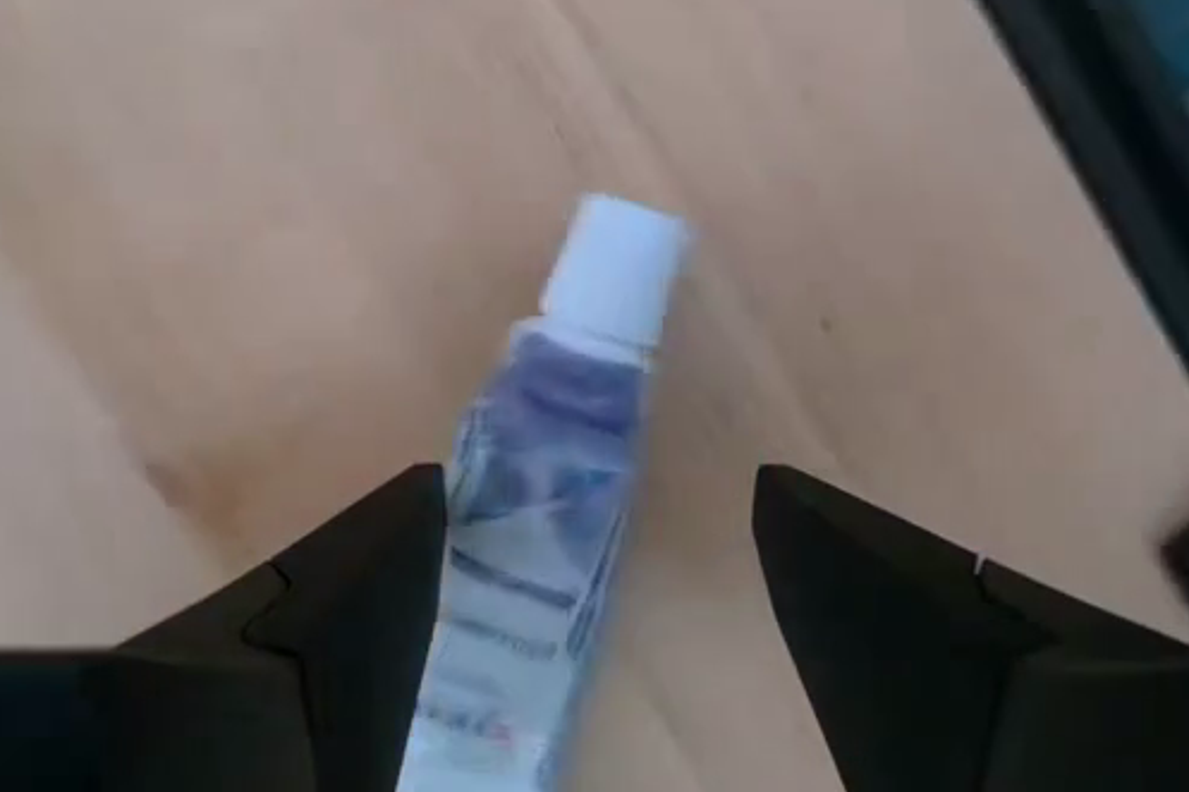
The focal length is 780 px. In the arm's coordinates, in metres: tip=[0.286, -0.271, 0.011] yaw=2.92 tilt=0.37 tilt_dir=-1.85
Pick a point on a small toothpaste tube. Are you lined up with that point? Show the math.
Small toothpaste tube: pixel (534, 496)
Where the gripper would land: (606, 505)
Error right in the image ≈ -0.010 m
Error up in the image ≈ 0.002 m
Image right, in the arm's axes = (cos(yaw), sin(yaw)) = (cos(2.92), sin(2.92)) = (-0.976, 0.220)
Image up, in the arm's axes = (-sin(yaw), cos(yaw)) = (-0.220, -0.976)
Move = error right · image right + error up · image up = -0.010 · (-0.976, 0.220) + 0.002 · (-0.220, -0.976) = (0.009, -0.004) m
Target = tip + move = (0.286, -0.271) + (0.009, -0.004) = (0.295, -0.275) m
Length of the move = √(0.009² + (-0.004)²) = 0.010 m
Lined up (within 0.02 m)? 0.010 < 0.02, so yes
